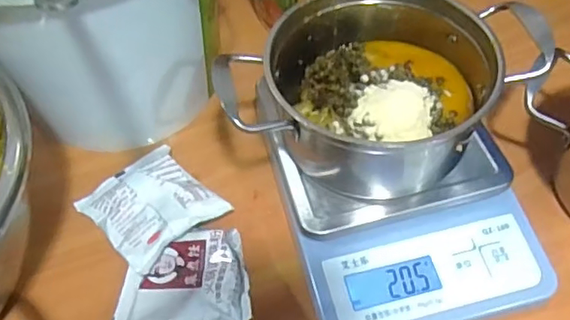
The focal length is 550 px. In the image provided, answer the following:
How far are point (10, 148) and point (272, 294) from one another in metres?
0.193

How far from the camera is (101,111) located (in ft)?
1.370

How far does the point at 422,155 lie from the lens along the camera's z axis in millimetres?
371

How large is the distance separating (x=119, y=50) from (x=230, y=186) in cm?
13.2

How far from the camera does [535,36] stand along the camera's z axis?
1.181 feet

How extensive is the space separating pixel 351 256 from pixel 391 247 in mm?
29

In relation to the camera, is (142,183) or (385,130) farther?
(142,183)

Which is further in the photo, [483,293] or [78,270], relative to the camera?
[78,270]

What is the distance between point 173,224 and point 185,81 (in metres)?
0.117

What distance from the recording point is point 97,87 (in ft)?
1.294

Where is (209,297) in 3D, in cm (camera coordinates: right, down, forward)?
(-4.9, 9.0, 35.6)

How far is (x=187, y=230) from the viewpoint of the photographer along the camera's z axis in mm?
389

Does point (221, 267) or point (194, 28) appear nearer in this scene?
point (221, 267)

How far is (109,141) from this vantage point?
0.449 metres

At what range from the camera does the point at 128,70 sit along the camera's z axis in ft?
1.281

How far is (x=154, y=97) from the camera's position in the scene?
1.382ft

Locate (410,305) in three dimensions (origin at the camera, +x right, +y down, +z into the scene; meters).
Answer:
(0.081, 0.094, 0.356)

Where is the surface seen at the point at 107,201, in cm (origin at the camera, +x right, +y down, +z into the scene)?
(-13.4, 3.2, 41.0)

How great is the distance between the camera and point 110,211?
0.408 metres

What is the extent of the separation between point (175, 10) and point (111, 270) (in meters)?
0.196

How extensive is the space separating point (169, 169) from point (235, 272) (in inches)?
4.12
